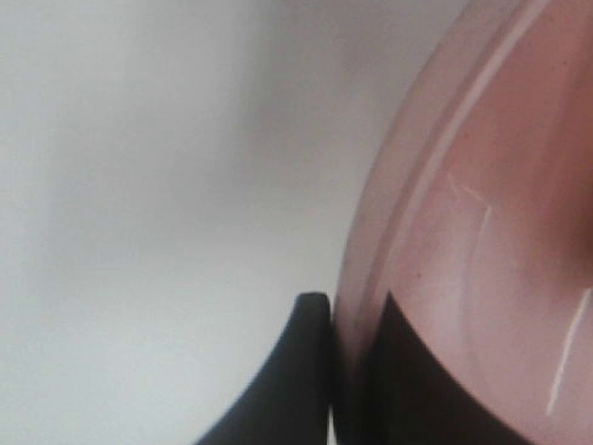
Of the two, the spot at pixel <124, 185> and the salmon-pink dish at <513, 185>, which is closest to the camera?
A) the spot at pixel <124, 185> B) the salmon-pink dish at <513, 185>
B) the salmon-pink dish at <513, 185>

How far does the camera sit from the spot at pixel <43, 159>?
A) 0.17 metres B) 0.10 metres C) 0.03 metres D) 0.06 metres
A) 0.17 metres

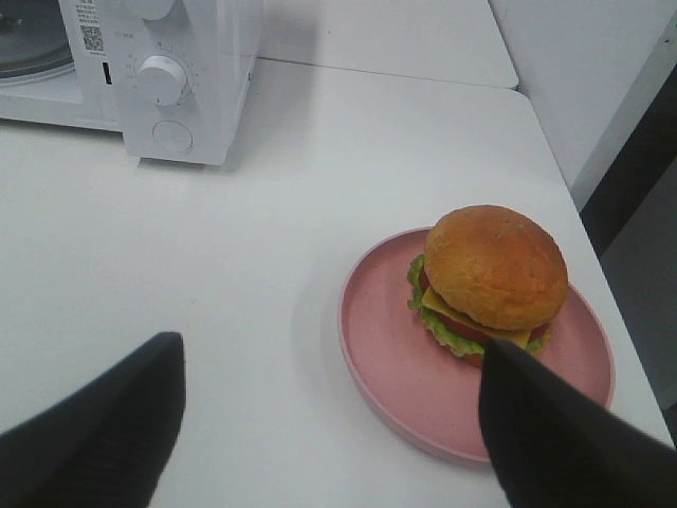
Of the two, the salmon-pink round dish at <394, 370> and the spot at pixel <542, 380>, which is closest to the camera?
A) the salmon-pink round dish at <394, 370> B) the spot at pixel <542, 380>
B) the spot at pixel <542, 380>

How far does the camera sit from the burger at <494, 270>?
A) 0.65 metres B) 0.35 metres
B) 0.35 metres

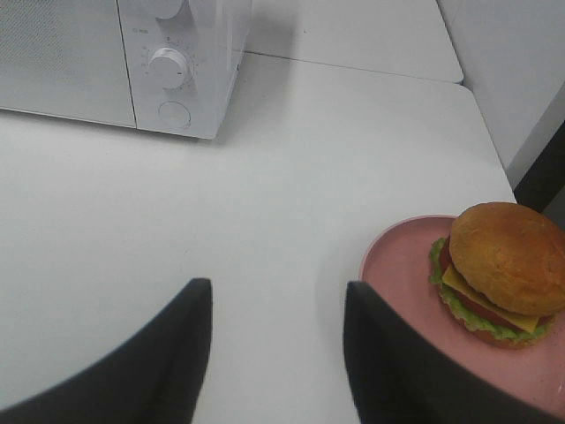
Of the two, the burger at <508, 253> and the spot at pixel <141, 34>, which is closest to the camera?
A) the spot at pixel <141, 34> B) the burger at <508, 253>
B) the burger at <508, 253>

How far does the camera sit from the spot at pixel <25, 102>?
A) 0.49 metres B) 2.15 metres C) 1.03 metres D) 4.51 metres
A) 0.49 metres

